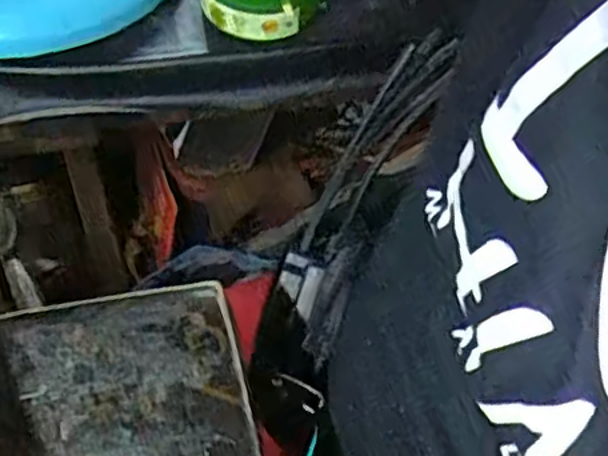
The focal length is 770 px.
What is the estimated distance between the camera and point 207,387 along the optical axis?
336mm

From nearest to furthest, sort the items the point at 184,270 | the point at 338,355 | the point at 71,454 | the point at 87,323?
1. the point at 71,454
2. the point at 87,323
3. the point at 338,355
4. the point at 184,270

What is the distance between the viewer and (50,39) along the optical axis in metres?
0.590

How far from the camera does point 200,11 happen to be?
0.646 meters

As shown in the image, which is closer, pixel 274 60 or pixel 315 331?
pixel 315 331

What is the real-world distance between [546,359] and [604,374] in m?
0.020

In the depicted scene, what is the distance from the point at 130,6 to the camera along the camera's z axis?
2.024 feet

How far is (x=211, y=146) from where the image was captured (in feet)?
3.090

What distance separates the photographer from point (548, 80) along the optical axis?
23.2 centimetres

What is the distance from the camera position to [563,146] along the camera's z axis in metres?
0.236

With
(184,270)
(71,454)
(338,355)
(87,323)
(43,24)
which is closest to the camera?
(71,454)

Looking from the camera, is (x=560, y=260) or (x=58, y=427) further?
(x=58, y=427)

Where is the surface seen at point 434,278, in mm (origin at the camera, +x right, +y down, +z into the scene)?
(58, 22, 344)

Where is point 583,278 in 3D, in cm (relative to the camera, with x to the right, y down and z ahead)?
(8.9, 1.6, 24.7)

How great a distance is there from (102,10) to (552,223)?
18.22 inches

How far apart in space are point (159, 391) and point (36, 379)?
0.053m

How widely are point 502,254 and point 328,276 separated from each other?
0.570 feet

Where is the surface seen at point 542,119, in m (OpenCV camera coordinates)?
(0.073, -0.033, 0.237)

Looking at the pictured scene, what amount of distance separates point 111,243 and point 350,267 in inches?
28.82

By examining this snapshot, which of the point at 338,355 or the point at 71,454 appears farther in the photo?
the point at 338,355

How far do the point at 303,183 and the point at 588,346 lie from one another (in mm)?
798

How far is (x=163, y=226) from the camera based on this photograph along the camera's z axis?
1.063 metres

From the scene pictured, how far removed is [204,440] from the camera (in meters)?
0.321
